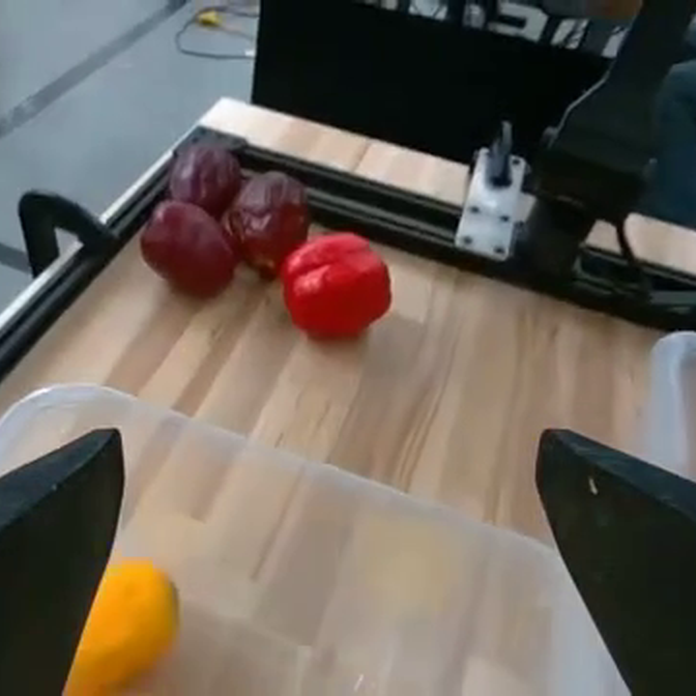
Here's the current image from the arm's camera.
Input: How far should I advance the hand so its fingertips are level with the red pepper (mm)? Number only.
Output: 373
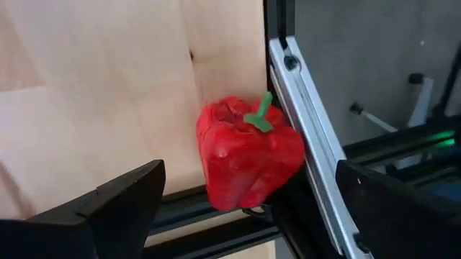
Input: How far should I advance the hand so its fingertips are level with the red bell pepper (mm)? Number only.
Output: 33
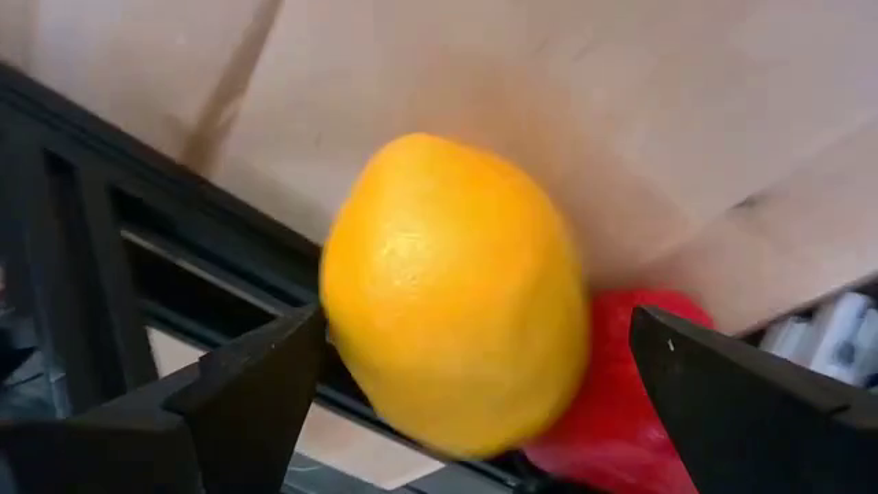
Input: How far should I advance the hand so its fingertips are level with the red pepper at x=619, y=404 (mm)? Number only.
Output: 8
